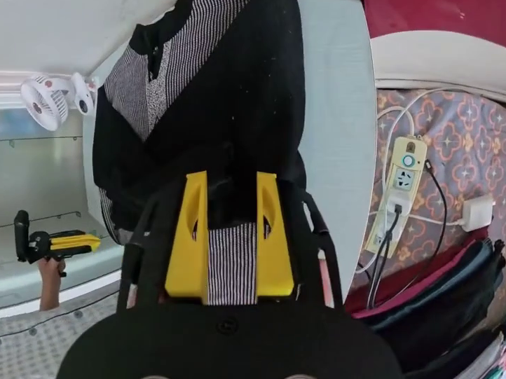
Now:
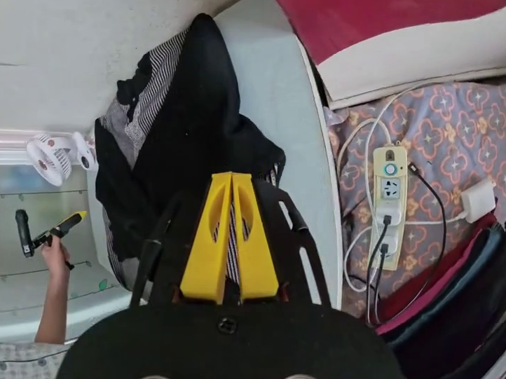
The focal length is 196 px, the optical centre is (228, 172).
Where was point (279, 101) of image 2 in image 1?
[333, 66]
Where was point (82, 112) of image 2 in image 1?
[86, 51]
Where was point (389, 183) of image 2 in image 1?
[404, 173]
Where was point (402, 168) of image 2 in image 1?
[419, 163]
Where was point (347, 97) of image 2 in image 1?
[382, 79]
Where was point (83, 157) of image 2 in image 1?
[81, 101]
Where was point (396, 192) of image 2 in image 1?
[408, 184]
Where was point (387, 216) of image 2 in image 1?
[399, 206]
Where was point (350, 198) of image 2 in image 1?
hidden
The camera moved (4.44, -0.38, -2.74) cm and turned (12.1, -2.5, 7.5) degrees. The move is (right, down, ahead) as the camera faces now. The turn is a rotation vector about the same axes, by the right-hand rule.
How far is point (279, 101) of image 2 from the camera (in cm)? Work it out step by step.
Same point in image 1: (333, 66)
Lens distortion: too large to triangulate
Depth ≈ 20.8 cm
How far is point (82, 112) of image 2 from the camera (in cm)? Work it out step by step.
Same point in image 1: (86, 51)
Lens distortion: too large to triangulate
Depth ≈ 49.5 cm
